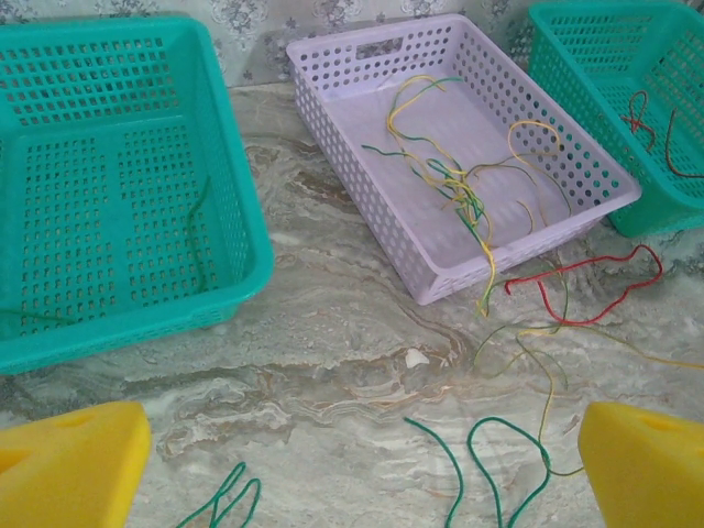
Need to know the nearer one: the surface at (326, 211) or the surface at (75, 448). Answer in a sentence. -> The surface at (75, 448) sits closer.
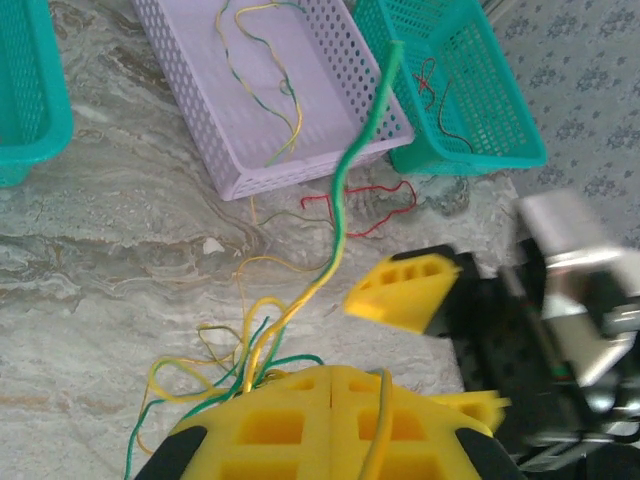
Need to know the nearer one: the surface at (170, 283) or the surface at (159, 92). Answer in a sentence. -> The surface at (170, 283) sits closer.
